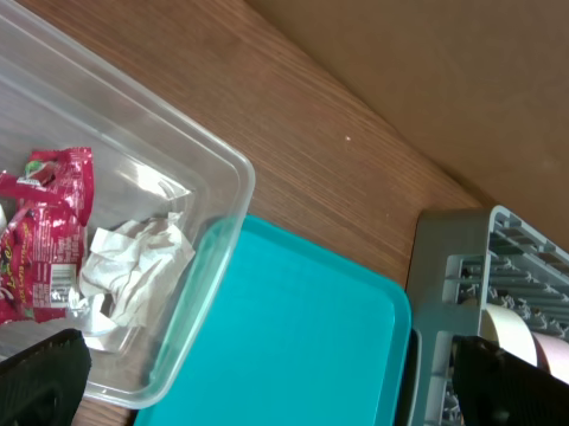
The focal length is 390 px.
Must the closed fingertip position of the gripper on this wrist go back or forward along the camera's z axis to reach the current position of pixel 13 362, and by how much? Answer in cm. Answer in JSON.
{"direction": "back", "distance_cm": 2.5}

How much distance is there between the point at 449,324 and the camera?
0.46 m

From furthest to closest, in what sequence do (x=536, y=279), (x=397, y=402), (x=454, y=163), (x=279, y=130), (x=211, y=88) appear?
(x=536, y=279) → (x=454, y=163) → (x=397, y=402) → (x=279, y=130) → (x=211, y=88)

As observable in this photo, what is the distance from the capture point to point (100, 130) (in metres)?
0.33

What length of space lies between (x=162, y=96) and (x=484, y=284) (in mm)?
407

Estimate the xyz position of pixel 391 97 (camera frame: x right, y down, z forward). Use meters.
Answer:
(0.137, -0.148, 0.496)

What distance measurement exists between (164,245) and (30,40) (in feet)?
0.54

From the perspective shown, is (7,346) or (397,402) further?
(397,402)

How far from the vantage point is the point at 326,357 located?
0.44 metres

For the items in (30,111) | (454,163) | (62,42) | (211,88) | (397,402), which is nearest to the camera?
(62,42)

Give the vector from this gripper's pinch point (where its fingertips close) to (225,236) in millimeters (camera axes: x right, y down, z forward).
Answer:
(-39, -17, 187)

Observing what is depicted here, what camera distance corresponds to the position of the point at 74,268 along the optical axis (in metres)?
0.29

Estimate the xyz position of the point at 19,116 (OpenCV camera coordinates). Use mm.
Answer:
(-212, -77, 299)

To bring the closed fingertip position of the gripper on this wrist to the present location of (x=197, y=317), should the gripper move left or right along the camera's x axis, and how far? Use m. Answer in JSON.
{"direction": "left", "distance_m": 0.055}

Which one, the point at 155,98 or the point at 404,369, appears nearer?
the point at 155,98

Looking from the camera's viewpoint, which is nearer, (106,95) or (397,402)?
(106,95)

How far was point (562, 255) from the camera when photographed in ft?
1.86

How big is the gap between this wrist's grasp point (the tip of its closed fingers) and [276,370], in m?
0.33

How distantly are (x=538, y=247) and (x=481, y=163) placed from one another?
14.6 cm

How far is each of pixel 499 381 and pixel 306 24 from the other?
43.8cm

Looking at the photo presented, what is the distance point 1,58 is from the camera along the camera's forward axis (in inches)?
11.36

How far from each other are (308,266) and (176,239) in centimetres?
18.1

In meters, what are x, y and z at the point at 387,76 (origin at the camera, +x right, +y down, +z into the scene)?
(0.123, -0.165, 0.468)

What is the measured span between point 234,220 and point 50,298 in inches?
5.88

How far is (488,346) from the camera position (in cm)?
8.6

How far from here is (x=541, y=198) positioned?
58.1cm

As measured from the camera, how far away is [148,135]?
1.044 feet
